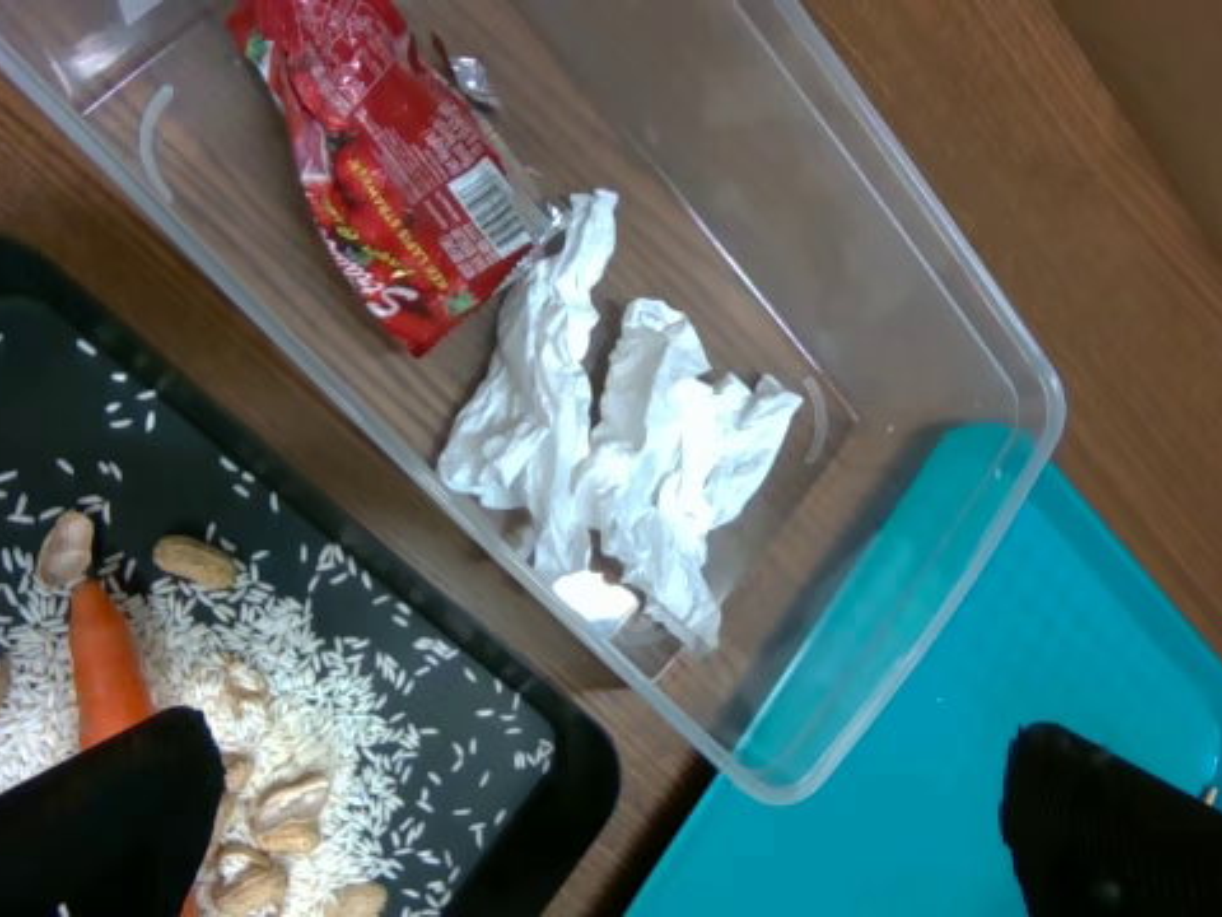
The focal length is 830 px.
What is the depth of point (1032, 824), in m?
0.090
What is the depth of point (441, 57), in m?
0.288
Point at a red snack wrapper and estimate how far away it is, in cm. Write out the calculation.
Pixel: (426, 227)
Endpoints: (306, 195), (457, 92)
Size in pixels = √((457 − 306)² + (195 − 92)²) = 183 px
Actual size ≈ 6.3 cm
Depth = focal length × actual size ÷ size in pixels = 830 × 6.3 ÷ 183 = 28.6 cm
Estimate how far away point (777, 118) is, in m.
0.284
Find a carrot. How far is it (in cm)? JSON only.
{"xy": [110, 686], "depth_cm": 24.4}
